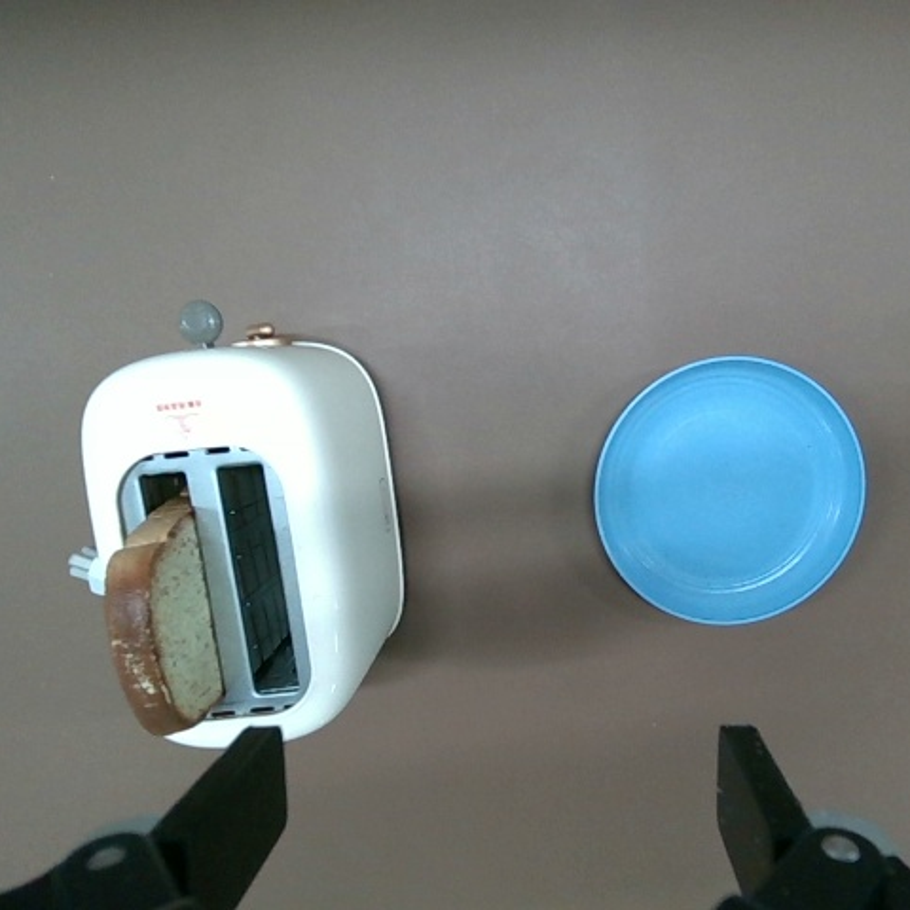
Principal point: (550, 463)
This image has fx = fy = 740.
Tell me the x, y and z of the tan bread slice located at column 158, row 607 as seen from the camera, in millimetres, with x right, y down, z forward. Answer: (-184, 68, 342)
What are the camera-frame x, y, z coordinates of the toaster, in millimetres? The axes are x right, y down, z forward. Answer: (-151, -18, 381)
